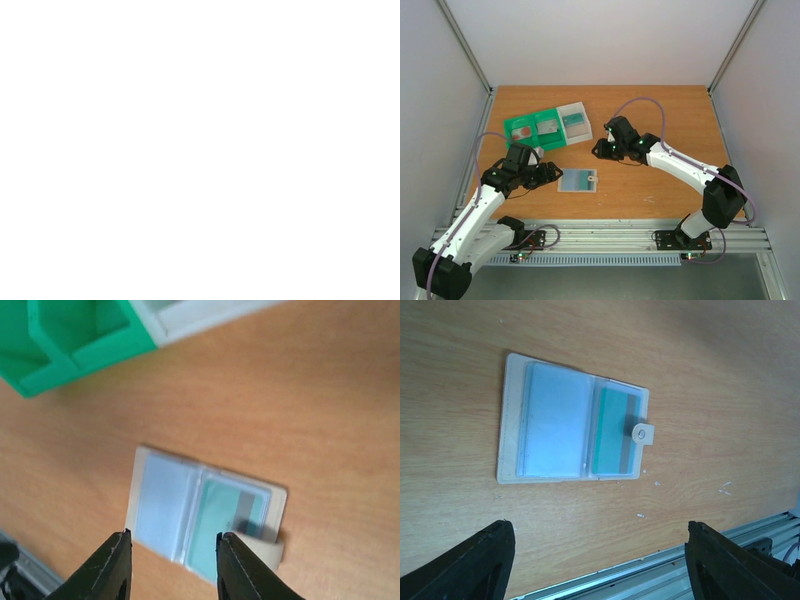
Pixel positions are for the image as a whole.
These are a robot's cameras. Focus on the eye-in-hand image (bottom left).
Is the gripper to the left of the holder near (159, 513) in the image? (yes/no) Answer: no
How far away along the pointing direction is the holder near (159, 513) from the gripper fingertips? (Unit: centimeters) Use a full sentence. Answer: Along the gripper's pointing direction, the holder near (159, 513) lies ahead of the fingertips by 15.4cm.
